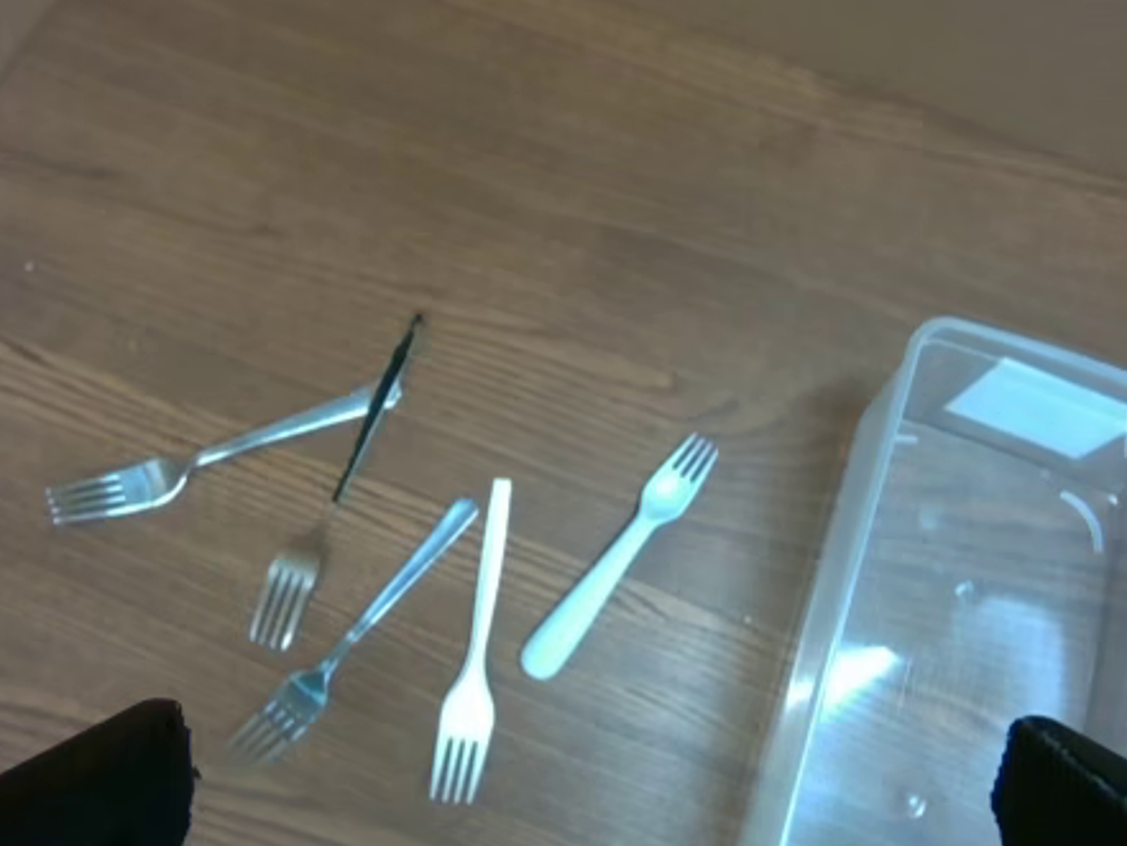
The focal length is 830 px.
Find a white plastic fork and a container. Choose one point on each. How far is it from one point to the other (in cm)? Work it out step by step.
White plastic fork: at (468, 706), depth ≈ 42.8 cm
Container: at (1041, 584), depth ≈ 46.9 cm
Difference across the image ≈ 32.3 cm
Depth difference = 46.9 - 42.8 = 4.1 cm
Straight-line distance = √(difference across the image² + depth difference²) = √(32.3² + 4.1²) = 32.6 cm
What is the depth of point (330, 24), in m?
0.557
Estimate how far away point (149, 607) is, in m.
0.434
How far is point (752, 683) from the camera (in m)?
0.442
